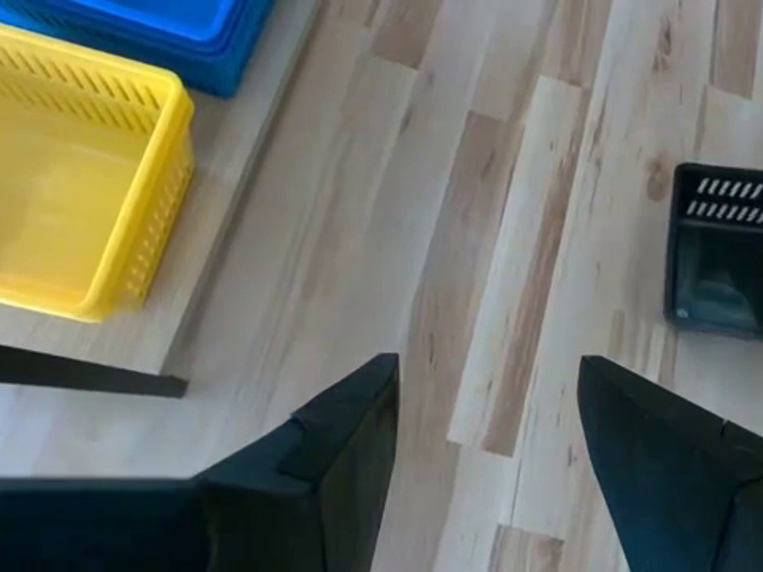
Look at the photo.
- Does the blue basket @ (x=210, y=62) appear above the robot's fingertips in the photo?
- Yes.
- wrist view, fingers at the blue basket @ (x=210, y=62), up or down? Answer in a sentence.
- The gripper should go up.
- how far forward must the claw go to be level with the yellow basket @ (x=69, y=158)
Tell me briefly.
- Something like 19.1 cm.
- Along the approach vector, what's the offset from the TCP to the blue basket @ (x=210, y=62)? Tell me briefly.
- Close to 18.4 cm.
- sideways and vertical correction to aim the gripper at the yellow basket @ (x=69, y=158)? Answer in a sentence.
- Translate 22.2 cm to the left and 2.8 cm up.
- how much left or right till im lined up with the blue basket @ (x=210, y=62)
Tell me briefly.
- Just about 13.3 cm to the left.
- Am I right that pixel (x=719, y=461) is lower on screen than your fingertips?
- Yes.
